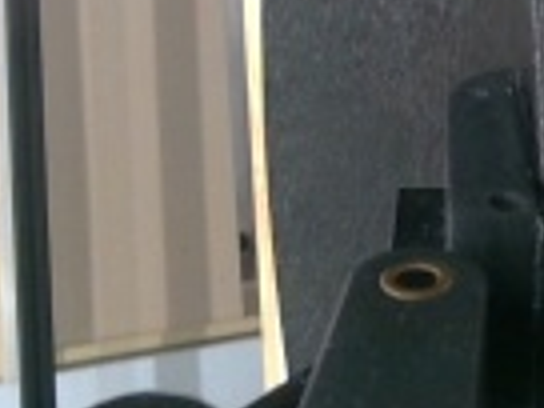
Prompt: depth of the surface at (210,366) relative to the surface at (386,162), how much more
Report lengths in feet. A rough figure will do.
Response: 5 ft

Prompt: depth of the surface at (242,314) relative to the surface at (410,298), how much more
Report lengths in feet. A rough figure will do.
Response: 5 ft

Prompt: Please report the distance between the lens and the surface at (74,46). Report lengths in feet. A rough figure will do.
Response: 5 ft

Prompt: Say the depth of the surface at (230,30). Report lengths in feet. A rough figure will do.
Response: 5 ft

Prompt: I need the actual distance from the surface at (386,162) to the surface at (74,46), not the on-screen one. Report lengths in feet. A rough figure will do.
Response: 5 ft

